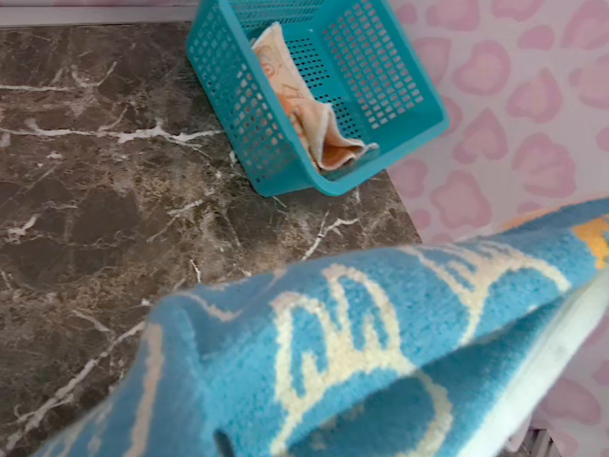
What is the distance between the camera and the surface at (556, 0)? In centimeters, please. That's 63.2 centimeters.
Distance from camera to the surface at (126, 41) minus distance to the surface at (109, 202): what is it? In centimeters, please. By about 7.0 centimeters.
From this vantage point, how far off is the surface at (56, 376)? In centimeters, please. The surface at (56, 376) sits about 29.6 centimeters away.
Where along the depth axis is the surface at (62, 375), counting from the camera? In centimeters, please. Estimated at 29.9 centimeters.
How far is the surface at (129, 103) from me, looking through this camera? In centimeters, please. 41.6 centimeters or so.
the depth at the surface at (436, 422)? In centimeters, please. It's 13.4 centimeters away.
